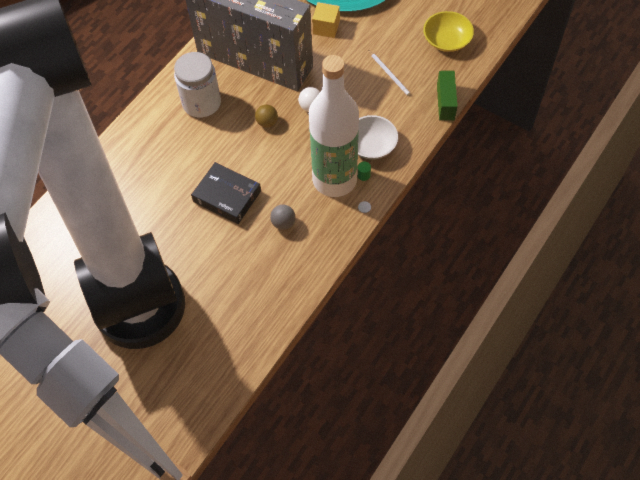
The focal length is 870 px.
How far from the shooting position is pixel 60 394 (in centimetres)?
84.8

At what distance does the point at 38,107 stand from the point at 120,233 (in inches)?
10.80

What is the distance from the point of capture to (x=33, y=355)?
0.849 m

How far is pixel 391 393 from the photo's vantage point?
1958 millimetres

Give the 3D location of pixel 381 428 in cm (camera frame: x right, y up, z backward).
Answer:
(13.6, -41.8, -192.1)

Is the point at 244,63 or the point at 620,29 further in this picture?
the point at 620,29

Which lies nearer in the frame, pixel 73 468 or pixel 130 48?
pixel 73 468

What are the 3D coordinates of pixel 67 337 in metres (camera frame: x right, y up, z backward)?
(-0.256, -0.099, -0.877)

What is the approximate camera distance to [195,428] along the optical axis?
127.7 cm

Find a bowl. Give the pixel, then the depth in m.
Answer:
(448, 31), 1.612 m

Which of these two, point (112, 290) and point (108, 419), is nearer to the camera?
point (108, 419)

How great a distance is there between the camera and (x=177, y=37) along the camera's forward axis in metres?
2.458

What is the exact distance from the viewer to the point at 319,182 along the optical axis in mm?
1433

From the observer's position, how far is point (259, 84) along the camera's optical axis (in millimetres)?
1570

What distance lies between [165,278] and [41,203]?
35.4cm

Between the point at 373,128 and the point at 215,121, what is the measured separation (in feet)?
0.917

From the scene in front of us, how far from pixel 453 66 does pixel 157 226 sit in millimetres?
608

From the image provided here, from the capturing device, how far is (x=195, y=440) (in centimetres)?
126.8
